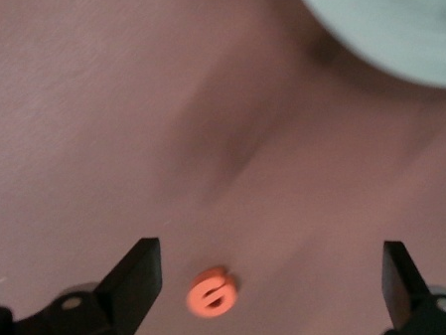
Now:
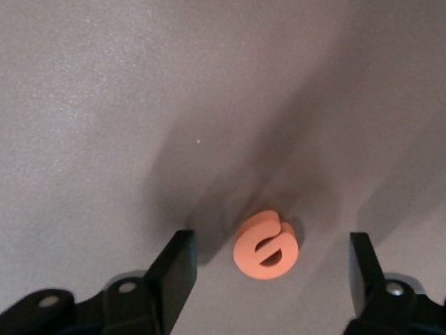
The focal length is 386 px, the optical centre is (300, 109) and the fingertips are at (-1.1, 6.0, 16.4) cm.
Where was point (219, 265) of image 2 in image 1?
[174, 307]
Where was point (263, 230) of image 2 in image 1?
[211, 283]
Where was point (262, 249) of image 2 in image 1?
[208, 296]
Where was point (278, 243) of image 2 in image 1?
[221, 292]
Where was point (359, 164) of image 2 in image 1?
[282, 238]
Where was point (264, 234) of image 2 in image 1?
[211, 285]
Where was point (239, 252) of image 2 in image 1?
[191, 299]
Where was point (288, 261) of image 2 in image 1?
[227, 305]
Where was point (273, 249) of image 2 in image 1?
[217, 296]
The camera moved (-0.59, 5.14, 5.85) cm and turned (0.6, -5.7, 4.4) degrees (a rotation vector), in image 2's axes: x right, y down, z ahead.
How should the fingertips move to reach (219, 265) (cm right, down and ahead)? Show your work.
In image 1: (174, 307)
Lens distortion: small
With the camera's turn undone = (174, 307) rotated by (-0.6, 5.7, -4.4) degrees = (230, 315)
Disparity in y = 315 - 265 = 50 px
Pixels from centre = 315 - 109 = 206 px
Depth = (focal length * move down - pixels from centre * move ahead) / disparity = (386 * 5.14 - 206 * 5.85) / 50 = (1984.04 - 1205.1) / 50 = 778.94 / 50 = 15.6 cm
Right of the camera = (x - centre x) * depth / focal length = (219 - 300) * 15.6 / 386 = -3.3 cm
Down from the camera = (y - centre y) * depth / focal length = (265 - 109) * 15.6 / 386 = 6.3 cm
From the fingertips = (right, down, depth) - fingertips = (-3.3, 6.3, 15.6) - (-1.1, 6.0, 16.4) = (-2.2, 0.3, -0.8) cm
Between the fingers? maybe
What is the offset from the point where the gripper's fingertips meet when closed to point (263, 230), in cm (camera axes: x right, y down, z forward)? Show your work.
In image 1: (211, 283)
Lens distortion: small
With the camera's turn undone = (211, 283) rotated by (-0.6, 5.7, -4.4) degrees = (264, 290)
Disparity in y = 290 - 230 = 60 px
Pixels from centre = 290 - 109 = 181 px
Depth = (focal length * move down - pixels from centre * move ahead) / disparity = (386 * 5.14 - 181 * 5.85) / 60 = (1984.04 - 1058.85) / 60 = 925.19 / 60 = 15.4 cm
Right of the camera = (x - centre x) * depth / focal length = (263 - 300) * 15.4 / 386 = -1.5 cm
Down from the camera = (y - centre y) * depth / focal length = (230 - 109) * 15.4 / 386 = 4.8 cm
From the fingertips = (right, down, depth) - fingertips = (-1.5, 4.8, 15.4) - (-1.1, 6.0, 16.4) = (-0.4, -1.2, -1.0) cm
Between the fingers? maybe
